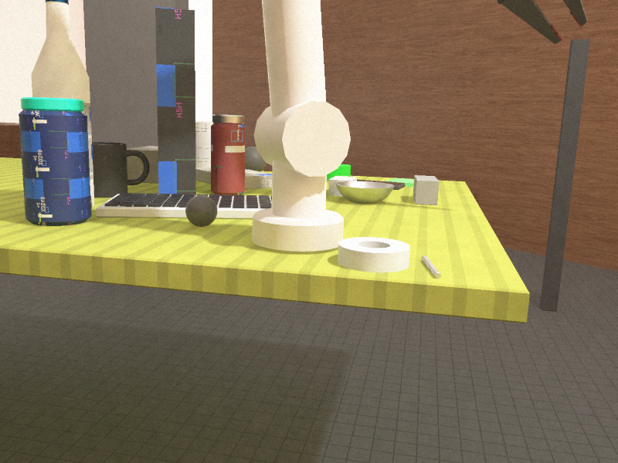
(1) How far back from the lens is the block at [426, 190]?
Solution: approximately 0.977 meters
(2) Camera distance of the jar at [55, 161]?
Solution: approximately 0.689 meters
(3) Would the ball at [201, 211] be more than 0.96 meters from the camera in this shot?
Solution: no
